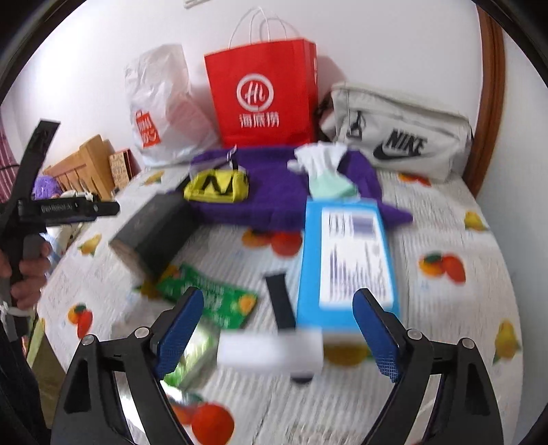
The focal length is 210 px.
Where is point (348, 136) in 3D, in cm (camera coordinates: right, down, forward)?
(14.3, -19.8, 38.5)

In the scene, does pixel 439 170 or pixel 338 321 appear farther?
pixel 439 170

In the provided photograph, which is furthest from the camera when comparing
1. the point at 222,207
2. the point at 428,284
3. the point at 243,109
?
the point at 243,109

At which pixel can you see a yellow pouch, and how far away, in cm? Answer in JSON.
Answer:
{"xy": [216, 187], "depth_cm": 35.1}

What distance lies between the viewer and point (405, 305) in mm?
198

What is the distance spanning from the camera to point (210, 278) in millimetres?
252

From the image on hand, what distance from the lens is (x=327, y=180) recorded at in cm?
32.3

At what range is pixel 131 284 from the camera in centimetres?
24.6

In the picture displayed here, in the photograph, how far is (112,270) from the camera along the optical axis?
266 mm

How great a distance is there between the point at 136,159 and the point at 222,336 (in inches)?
35.90

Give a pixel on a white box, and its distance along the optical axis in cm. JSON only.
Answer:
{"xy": [271, 349], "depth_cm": 13.8}

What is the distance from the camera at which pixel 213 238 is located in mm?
301

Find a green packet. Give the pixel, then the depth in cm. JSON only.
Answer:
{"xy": [212, 298], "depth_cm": 22.4}

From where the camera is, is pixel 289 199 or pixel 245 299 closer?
pixel 245 299

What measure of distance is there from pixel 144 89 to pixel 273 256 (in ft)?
1.56

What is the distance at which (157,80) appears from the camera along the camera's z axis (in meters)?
0.32

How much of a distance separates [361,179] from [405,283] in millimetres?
181

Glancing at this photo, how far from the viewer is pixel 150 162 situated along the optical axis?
0.51 m

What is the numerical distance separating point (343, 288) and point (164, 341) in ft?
0.46

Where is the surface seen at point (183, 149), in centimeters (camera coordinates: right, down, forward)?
(-23.5, -20.8, 45.7)
